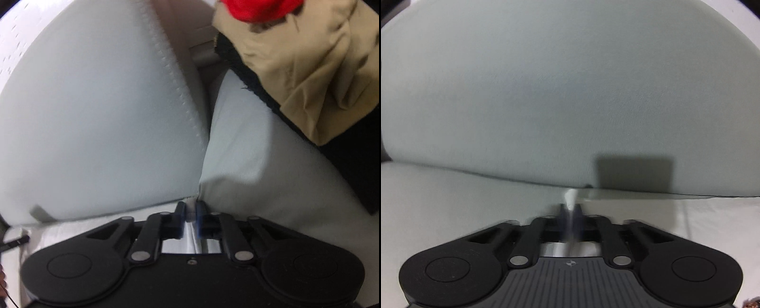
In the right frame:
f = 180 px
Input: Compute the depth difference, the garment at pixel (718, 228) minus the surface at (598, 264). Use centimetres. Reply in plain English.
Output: About 9.6 cm further away.
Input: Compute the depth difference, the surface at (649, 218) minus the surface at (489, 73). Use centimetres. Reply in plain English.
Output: About 4.3 cm further away.
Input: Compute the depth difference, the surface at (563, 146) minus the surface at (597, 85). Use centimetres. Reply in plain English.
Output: About 2.5 cm further away.
